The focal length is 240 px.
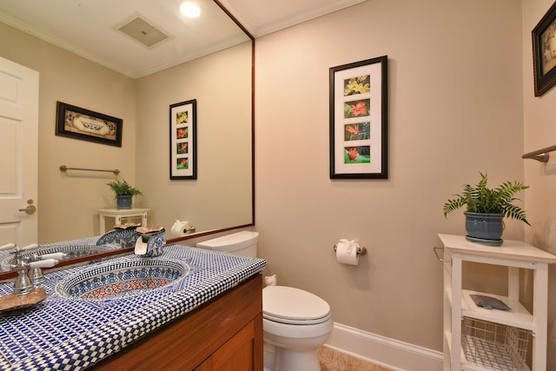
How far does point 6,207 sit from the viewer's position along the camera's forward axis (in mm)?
875

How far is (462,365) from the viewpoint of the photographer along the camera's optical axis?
105 cm

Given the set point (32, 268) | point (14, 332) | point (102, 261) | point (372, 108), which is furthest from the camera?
point (372, 108)

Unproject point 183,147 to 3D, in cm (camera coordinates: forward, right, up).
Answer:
(155, -60, 24)

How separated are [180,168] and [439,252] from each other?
1638 mm

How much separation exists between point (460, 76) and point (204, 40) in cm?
162

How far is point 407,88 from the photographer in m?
1.50

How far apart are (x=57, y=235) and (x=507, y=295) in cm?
218

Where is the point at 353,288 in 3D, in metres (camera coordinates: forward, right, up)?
(1.66, 0.51, -0.71)

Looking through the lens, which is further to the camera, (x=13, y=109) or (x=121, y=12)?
(x=121, y=12)

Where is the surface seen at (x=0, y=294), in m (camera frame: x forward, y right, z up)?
(0.73, -0.83, -0.33)

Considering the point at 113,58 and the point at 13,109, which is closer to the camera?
the point at 13,109

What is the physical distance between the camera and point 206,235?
5.28 ft

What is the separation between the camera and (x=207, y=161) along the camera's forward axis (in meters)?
1.74

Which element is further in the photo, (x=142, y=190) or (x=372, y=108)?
(x=372, y=108)

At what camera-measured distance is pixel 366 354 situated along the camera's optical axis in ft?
5.28

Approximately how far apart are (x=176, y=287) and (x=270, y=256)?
1.27m

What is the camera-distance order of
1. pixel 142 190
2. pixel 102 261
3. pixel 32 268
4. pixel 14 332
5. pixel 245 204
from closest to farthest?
pixel 14 332 → pixel 32 268 → pixel 102 261 → pixel 142 190 → pixel 245 204

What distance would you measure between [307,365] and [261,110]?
1.76m

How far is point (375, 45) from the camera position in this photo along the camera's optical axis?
158 cm

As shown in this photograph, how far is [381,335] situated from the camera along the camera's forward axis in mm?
1580

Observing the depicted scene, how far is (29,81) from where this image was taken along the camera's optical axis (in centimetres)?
91

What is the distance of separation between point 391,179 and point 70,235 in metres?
1.70
